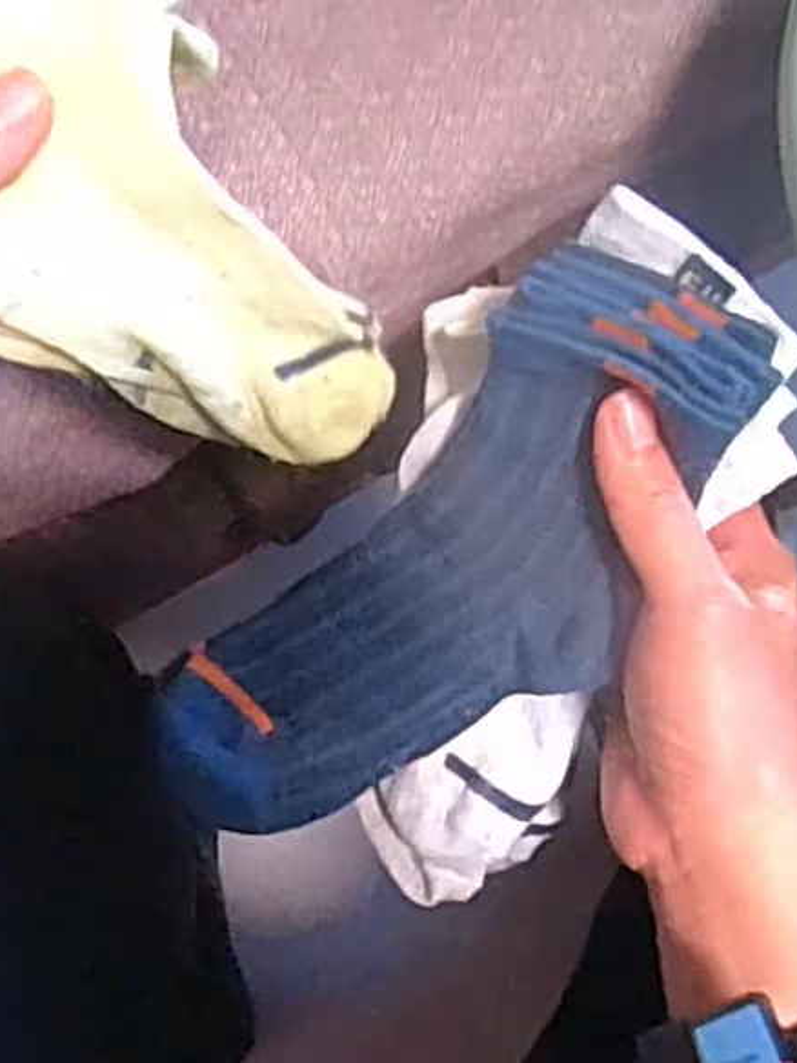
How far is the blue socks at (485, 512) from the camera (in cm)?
32.7
